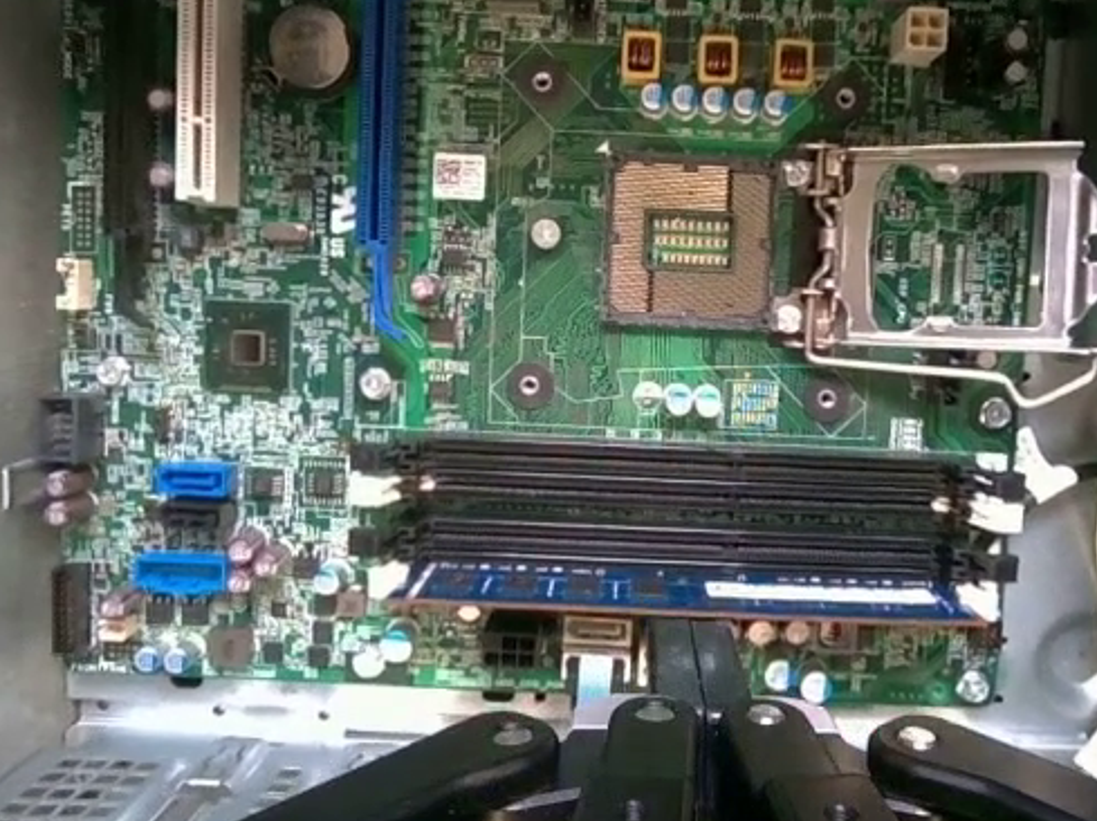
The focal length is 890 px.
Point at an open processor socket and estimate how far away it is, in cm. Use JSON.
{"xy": [694, 241], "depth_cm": 22.2}
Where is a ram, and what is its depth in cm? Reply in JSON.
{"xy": [694, 593], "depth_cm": 20.7}
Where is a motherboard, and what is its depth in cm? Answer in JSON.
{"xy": [561, 344], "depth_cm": 22.5}
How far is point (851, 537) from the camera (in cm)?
22.3
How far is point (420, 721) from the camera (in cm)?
24.3
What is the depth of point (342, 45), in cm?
21.4
